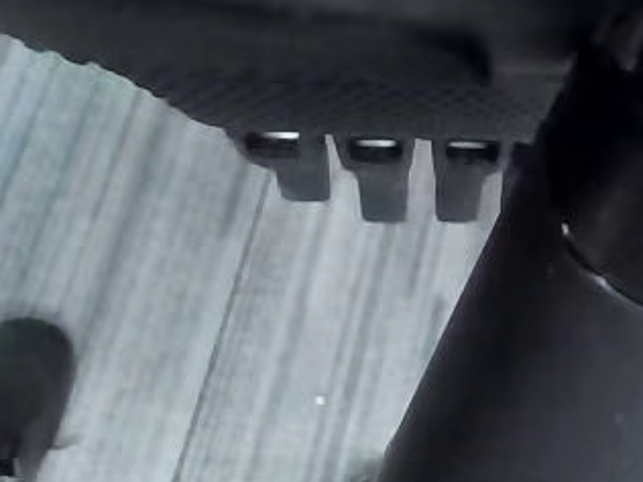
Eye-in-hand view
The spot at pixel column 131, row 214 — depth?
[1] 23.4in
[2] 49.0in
1
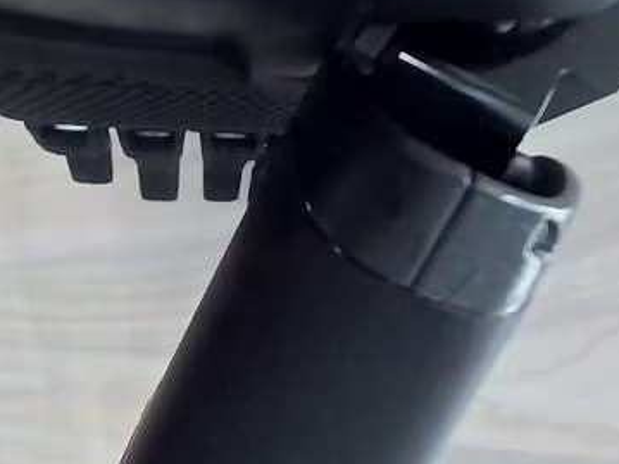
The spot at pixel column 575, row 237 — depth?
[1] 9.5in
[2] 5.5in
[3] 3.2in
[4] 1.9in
1
